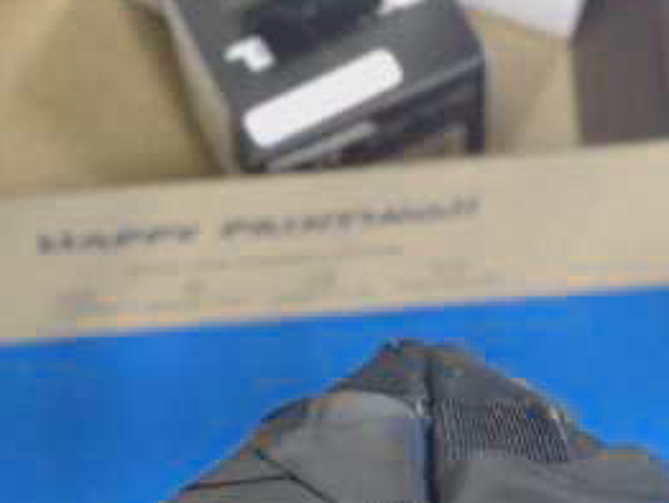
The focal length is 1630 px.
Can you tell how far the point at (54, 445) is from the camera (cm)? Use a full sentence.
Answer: The camera is separated from the point at (54, 445) by 38.1 cm.
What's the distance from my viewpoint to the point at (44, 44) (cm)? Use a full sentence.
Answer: The camera's distance to the point at (44, 44) comes out to 42.9 cm.
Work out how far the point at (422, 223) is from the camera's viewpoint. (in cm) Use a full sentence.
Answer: The point at (422, 223) lies at roughly 35.5 cm from the camera.
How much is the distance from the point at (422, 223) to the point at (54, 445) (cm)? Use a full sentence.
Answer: Taking depth into account, the point at (422, 223) and the point at (54, 445) are 10.1 cm apart.
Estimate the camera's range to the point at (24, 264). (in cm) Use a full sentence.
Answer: Along the camera's viewing axis, the point at (24, 264) is 36.1 cm out.
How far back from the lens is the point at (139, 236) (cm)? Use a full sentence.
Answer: The z-distance from the camera to the point at (139, 236) is 35.3 cm.
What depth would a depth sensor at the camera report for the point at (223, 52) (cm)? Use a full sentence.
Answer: Measured from the camera, the point at (223, 52) is 36.2 cm away.
